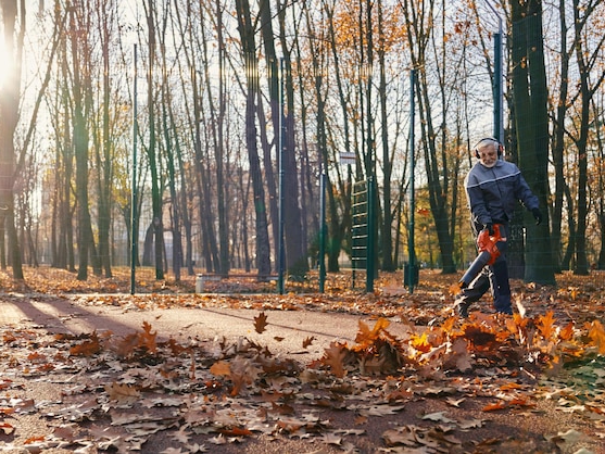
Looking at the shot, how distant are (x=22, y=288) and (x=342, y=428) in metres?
13.5

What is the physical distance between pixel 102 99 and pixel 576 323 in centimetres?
2275

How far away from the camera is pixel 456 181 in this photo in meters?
15.4

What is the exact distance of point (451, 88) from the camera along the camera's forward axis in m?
21.4

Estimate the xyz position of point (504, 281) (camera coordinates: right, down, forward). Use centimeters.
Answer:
(202, 55, 700)

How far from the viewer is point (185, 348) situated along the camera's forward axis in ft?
17.8

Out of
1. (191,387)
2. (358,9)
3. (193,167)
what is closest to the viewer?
(191,387)

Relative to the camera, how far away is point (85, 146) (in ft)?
76.2

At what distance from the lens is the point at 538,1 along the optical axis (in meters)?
13.9

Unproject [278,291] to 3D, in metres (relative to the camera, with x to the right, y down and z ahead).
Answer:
(-0.45, 1.21, 13.07)

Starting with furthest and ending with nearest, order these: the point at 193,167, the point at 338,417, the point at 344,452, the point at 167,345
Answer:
the point at 193,167, the point at 167,345, the point at 338,417, the point at 344,452

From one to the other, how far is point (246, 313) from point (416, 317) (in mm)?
2480

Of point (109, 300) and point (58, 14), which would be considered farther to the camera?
point (58, 14)

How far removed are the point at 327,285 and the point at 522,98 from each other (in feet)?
19.0

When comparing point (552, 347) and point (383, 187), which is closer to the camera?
point (552, 347)

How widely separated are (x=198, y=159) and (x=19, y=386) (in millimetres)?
23967

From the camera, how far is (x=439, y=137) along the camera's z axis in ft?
87.0

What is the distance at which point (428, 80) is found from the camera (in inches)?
957

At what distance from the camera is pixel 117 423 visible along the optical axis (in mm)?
3323

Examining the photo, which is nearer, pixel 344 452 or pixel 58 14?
pixel 344 452

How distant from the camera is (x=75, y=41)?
2190cm

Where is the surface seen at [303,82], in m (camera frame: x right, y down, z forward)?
(0.04, -5.63, 27.13)

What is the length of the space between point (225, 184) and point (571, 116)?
13921mm
